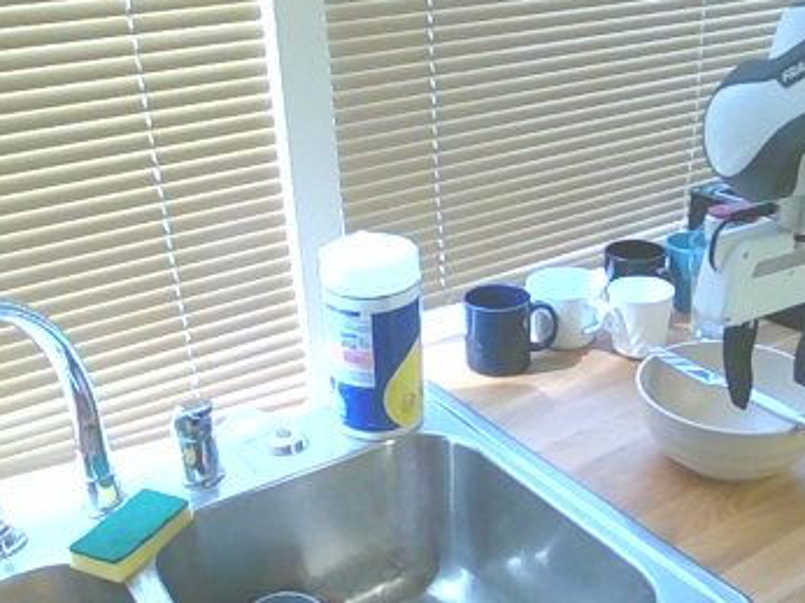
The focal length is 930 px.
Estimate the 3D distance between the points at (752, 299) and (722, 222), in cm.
7.6
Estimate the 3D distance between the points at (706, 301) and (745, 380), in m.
0.100
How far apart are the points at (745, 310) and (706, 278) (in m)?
0.046
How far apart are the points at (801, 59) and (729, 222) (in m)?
0.193
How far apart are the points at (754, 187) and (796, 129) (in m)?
0.062
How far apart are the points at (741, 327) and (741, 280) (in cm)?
5.2
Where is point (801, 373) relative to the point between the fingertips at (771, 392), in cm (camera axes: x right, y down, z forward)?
3.4, -1.6, 1.4
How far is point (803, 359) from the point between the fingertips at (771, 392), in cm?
4.6
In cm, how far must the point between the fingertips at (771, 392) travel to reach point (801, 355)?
4.8
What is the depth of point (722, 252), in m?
0.755
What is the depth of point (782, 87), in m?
0.595
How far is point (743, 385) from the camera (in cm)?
82.4
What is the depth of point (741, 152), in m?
0.636
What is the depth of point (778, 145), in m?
0.608
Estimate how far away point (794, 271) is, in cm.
79.1
